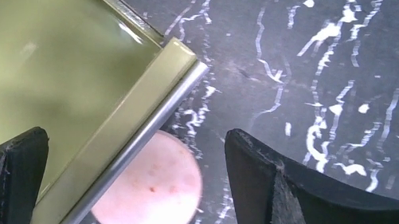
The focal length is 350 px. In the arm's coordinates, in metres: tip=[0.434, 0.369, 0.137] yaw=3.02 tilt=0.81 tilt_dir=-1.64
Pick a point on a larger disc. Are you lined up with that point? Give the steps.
Larger disc: pixel (152, 190)
Where the gripper would land, going straight down: (134, 136)
Offset right in the image ≈ 0.003 m
Offset up in the image ≈ -0.060 m
Image right, in the arm's axes = (cos(yaw), sin(yaw)) = (cos(3.02), sin(3.02)) = (-0.993, 0.121)
Image up, in the arm's axes = (-sin(yaw), cos(yaw)) = (-0.121, -0.993)
Move = offset right * image right + offset up * image up = 0.003 * (-0.993, 0.121) + (-0.060) * (-0.121, -0.993) = (0.004, 0.060) m
New position = tip + move = (0.434, 0.369) + (0.004, 0.060) = (0.438, 0.429) m
Length of the move = sqrt(0.004^2 + 0.060^2) = 0.060 m
Lined up (within 0.02 m)? 0.060 >= 0.02, so no
